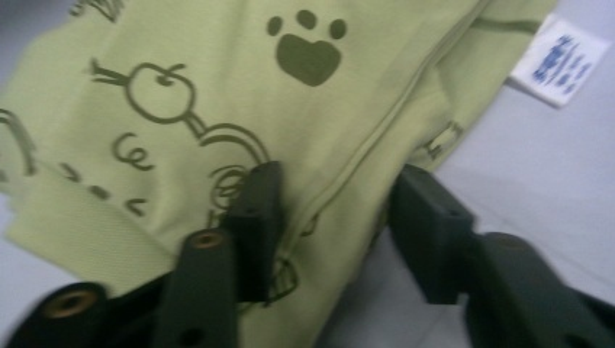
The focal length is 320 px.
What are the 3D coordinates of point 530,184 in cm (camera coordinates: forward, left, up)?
(10.4, -7.4, -0.4)

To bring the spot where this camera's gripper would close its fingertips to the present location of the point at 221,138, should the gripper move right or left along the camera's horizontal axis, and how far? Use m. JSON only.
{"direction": "left", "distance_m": 0.035}

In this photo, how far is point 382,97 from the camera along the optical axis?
9.8cm

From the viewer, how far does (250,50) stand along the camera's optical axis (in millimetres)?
105

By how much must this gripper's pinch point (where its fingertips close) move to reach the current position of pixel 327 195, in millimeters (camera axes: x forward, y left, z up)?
(-19, 3, 0)

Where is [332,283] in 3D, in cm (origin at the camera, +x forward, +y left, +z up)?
(9.0, -0.7, -3.1)

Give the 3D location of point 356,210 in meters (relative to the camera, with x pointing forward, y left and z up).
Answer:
(0.092, -0.014, -0.011)

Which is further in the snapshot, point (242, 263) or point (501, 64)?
point (501, 64)

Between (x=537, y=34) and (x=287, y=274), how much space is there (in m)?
0.117

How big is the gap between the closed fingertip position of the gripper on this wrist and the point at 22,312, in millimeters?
149

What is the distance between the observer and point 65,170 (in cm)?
9.6

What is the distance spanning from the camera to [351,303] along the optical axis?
0.110m

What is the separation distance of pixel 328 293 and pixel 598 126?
0.337 feet

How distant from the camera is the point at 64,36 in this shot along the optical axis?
0.368 ft

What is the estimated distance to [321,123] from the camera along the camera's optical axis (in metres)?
0.098

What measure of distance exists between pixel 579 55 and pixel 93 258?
0.555 feet

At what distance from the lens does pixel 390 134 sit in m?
0.096

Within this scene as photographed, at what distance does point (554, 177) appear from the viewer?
10.3cm

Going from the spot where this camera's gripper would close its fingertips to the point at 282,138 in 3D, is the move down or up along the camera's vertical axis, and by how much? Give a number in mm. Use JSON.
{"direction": "up", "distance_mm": 17}

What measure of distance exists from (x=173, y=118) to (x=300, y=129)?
4.1 centimetres

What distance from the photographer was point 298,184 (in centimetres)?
9.6

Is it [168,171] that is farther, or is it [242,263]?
[168,171]

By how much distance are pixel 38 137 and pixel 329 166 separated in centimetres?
9.9

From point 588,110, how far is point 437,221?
0.080m

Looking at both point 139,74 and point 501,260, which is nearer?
point 501,260
